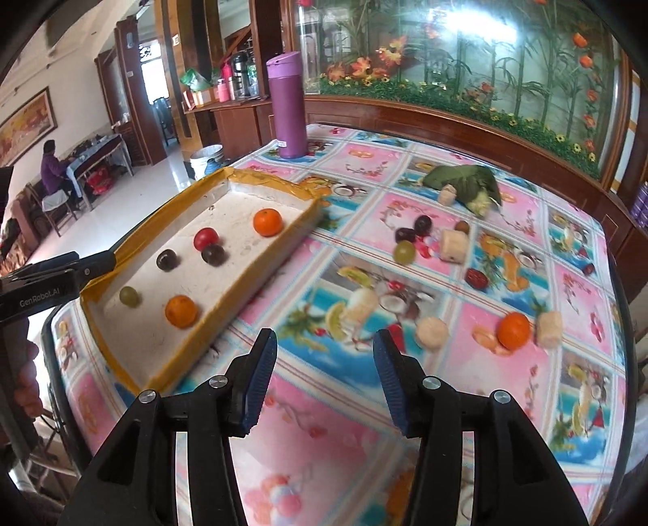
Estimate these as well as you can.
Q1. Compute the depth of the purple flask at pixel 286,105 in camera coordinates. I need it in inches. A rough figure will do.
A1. 15 in

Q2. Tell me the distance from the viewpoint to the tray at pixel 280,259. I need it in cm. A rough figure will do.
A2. 25 cm

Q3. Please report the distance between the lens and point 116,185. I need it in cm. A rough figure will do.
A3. 253 cm

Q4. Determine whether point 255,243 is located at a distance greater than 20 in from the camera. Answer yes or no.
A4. no

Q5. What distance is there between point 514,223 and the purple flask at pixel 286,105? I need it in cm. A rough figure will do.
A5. 45 cm

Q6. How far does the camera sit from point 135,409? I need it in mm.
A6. 54 mm

